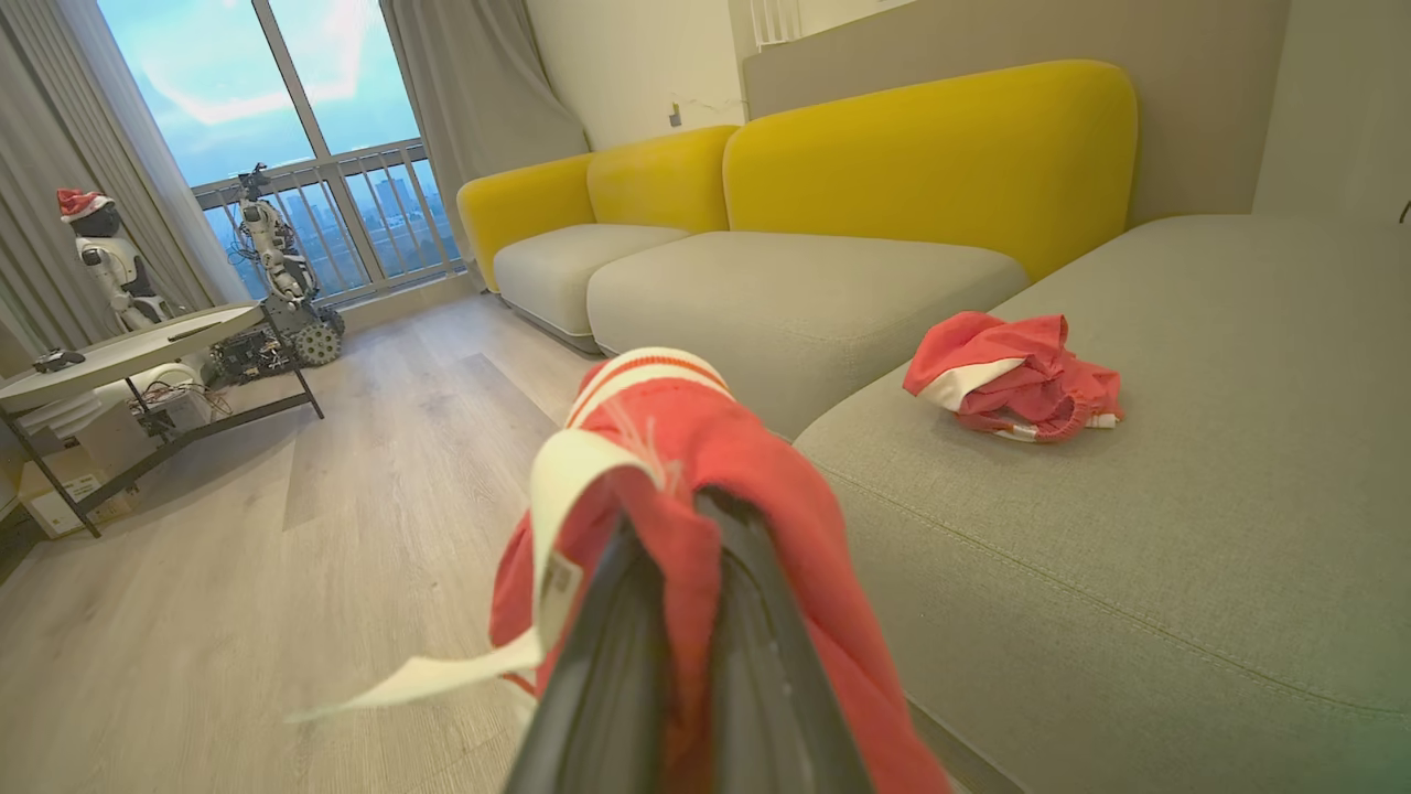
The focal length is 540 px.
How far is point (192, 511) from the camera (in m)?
1.55
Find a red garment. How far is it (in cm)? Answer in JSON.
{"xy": [997, 371], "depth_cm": 48.5}
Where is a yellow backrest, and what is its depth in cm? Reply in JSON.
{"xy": [982, 161], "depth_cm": 113.1}
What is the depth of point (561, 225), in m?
2.89
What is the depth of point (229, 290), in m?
2.87
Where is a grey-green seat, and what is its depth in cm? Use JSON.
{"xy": [1139, 580], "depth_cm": 37.9}
